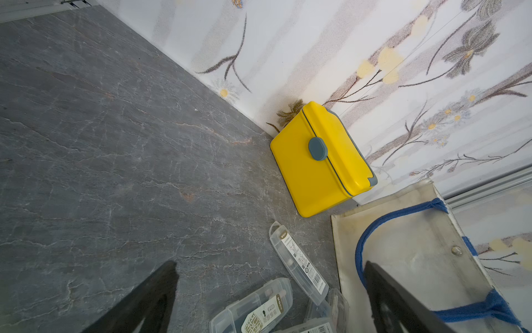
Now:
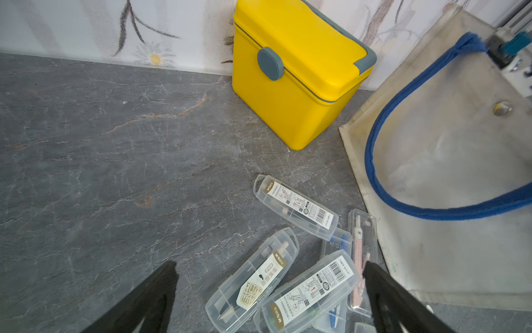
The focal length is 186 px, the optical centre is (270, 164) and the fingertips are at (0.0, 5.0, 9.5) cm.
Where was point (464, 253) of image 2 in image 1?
out of view
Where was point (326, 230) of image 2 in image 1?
[319, 294]
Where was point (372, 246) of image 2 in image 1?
[342, 329]
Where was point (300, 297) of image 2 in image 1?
out of view
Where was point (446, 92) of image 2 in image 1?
[422, 226]
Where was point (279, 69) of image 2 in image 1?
[324, 155]
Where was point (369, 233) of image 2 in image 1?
[341, 316]
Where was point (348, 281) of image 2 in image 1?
out of view
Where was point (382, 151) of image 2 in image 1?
[369, 248]
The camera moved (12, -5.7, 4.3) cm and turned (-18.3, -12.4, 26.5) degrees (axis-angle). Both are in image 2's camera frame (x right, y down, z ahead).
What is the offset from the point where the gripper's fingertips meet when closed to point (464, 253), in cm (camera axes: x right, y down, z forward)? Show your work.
Match in image 1: out of view, so can't triangulate
Depth ≈ 20.7 cm
Right of the camera ≈ 21.6 cm
Down from the camera ≈ 9.3 cm
Offset = (right, down, depth) - fingertips = (21.6, 9.3, 20.7) - (0.0, 5.0, 9.5) = (21.6, 4.3, 11.2) cm
If I closed now, would that point be between the fingertips? no
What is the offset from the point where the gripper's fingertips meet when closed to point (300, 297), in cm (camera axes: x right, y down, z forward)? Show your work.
Match in image 1: out of view, so can't triangulate
Depth ≈ 22.0 cm
Right of the camera ≈ 3.6 cm
Down from the camera ≈ 14.7 cm
Offset = (right, down, depth) - fingertips = (3.6, 14.7, 22.0) - (0.0, 5.0, 9.5) = (3.6, 9.7, 12.5) cm
If I closed now, would that point be between the fingertips? no
